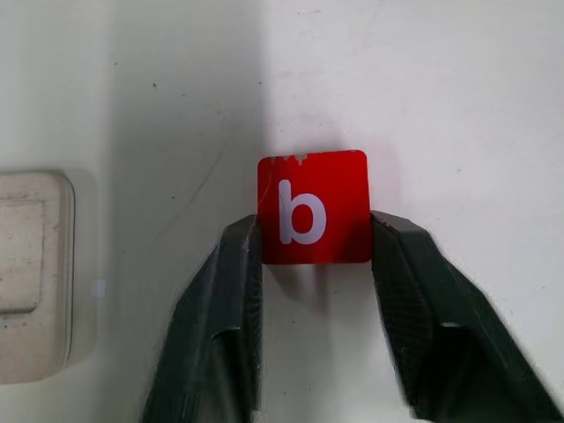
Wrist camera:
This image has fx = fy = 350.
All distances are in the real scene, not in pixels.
Between pixel 181,316 and pixel 445,164, what's the distance?

9.3cm

Tell me the distance from the viewpoint to pixel 445,164.

11.2cm

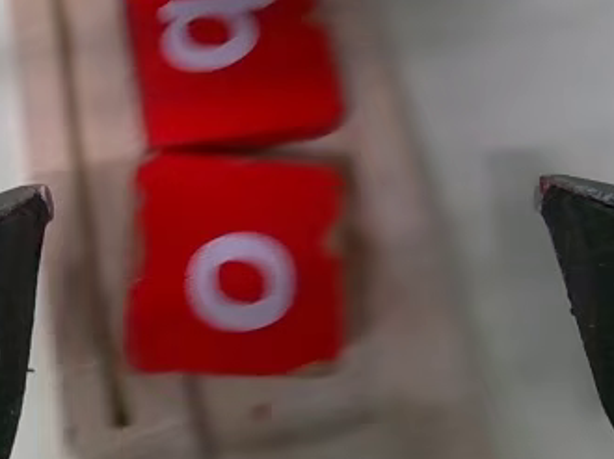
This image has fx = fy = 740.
Between pixel 462,326 and pixel 570,296, what's the distance?

2.6cm

Tell me the distance from the viewpoint to pixel 133,118.

11.6cm

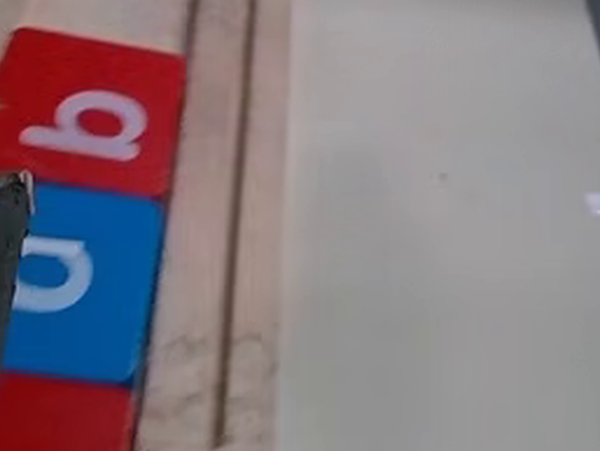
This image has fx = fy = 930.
Between pixel 185,368 and pixel 96,354, what's the distance?

1.3cm

Tell me the distance from the viewpoint to pixel 185,368.

12.3cm

